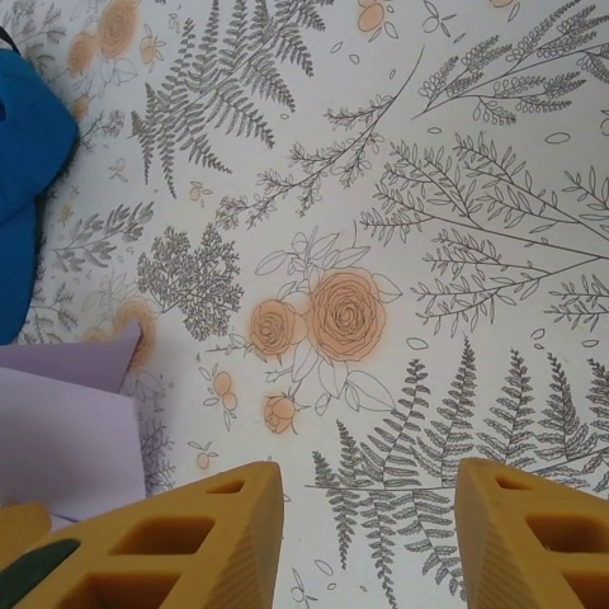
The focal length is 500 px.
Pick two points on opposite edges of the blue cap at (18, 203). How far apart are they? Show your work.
Real size ≈ 18.9 cm
Edges: (18, 55), (18, 331)
Apparent size = 331 - 55 = 276 px
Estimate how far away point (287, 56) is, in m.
0.239
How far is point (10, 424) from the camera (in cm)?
26.3
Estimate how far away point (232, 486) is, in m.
0.082
